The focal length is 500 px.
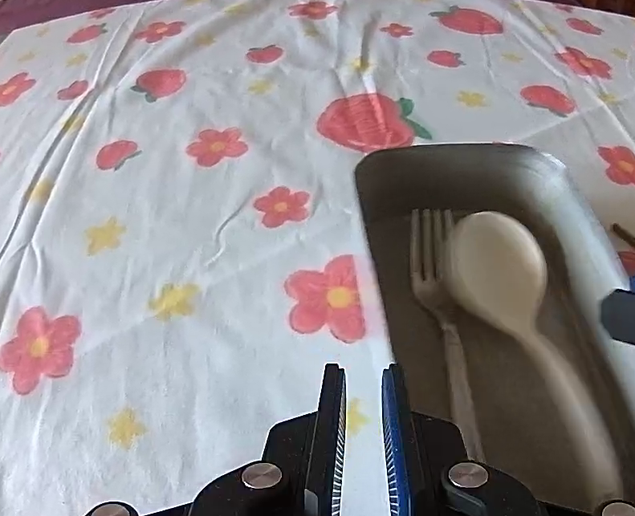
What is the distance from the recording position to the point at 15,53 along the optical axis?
487mm

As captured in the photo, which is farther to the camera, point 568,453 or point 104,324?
point 104,324

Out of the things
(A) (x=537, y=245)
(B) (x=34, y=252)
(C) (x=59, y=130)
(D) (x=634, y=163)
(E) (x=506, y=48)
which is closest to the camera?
(A) (x=537, y=245)

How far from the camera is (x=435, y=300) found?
25.2cm

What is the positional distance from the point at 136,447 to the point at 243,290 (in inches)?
4.01

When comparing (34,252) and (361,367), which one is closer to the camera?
(361,367)

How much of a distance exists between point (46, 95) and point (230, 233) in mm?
286

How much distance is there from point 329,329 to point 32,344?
0.553 ft

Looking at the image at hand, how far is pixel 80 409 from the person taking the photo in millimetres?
220

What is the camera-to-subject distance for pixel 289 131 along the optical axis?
354mm

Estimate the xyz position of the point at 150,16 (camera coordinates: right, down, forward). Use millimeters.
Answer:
(-203, -283, 512)

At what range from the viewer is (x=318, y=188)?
31.4cm

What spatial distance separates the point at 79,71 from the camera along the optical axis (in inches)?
17.15

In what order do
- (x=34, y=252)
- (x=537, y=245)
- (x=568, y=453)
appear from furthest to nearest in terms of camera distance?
1. (x=34, y=252)
2. (x=537, y=245)
3. (x=568, y=453)

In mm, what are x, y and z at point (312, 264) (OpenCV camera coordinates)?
(-3, 4, 276)

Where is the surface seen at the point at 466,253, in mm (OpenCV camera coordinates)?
(74, -2, 241)

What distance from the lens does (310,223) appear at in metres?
0.296

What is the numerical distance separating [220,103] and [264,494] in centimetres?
35.3

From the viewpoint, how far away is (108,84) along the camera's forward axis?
0.413 meters

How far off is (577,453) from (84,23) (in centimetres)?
65.2

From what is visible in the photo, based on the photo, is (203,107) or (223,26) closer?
(203,107)

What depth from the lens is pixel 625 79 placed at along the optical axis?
42.8 centimetres

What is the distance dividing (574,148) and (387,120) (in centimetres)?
15.1
